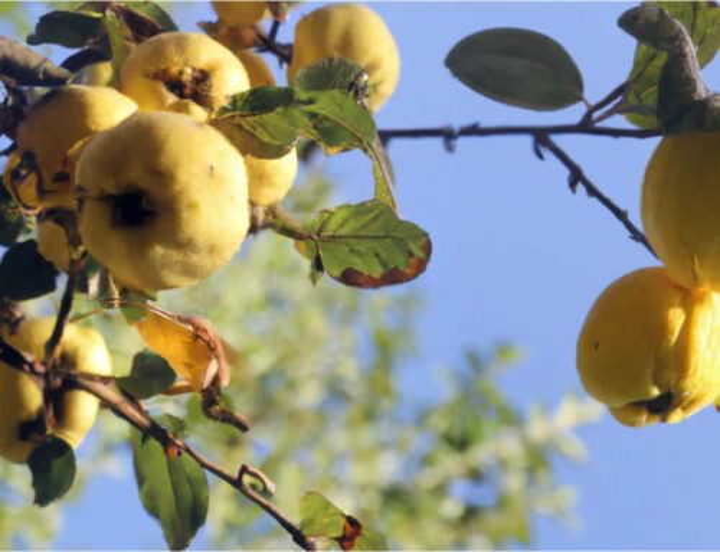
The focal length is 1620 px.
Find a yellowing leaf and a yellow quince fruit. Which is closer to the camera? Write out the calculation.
Yellowing leaf: at (186, 346), depth ≈ 77.7 cm
Yellow quince fruit: at (162, 201), depth ≈ 65.9 cm
Compare the depths: 65.9 < 77.7
Closer to the camera: yellow quince fruit
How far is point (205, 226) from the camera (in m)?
0.66
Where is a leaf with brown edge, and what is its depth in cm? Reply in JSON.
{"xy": [366, 245], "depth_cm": 75.6}
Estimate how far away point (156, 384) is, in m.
0.85
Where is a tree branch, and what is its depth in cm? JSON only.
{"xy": [513, 131], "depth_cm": 86.6}
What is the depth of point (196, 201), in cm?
65.7
